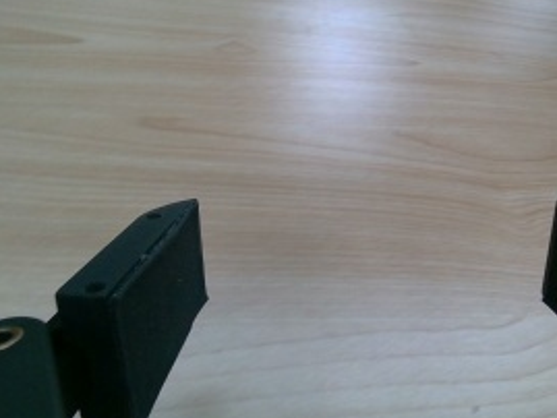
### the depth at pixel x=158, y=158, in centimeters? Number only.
19.4

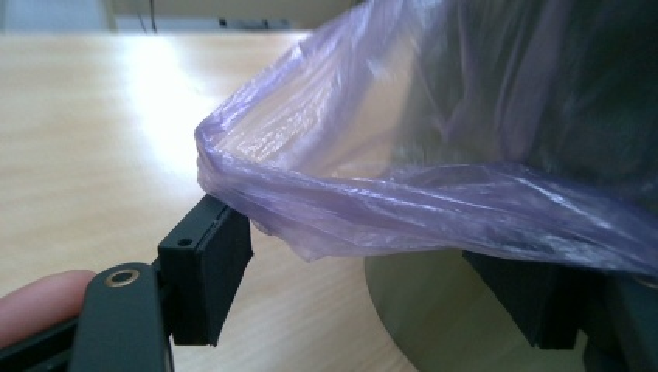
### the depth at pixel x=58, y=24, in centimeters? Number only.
183.3

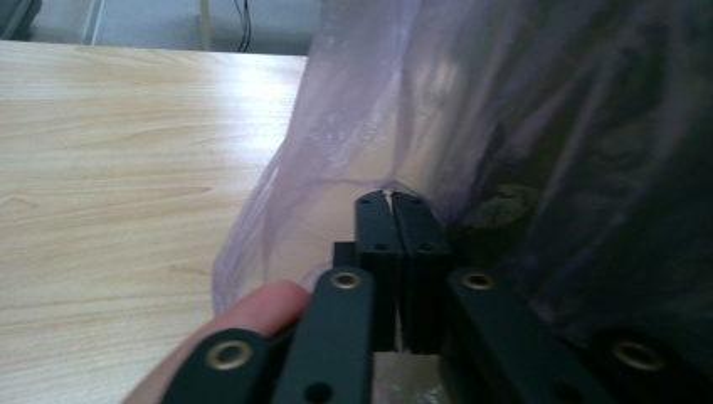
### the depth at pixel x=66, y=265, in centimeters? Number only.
18.6

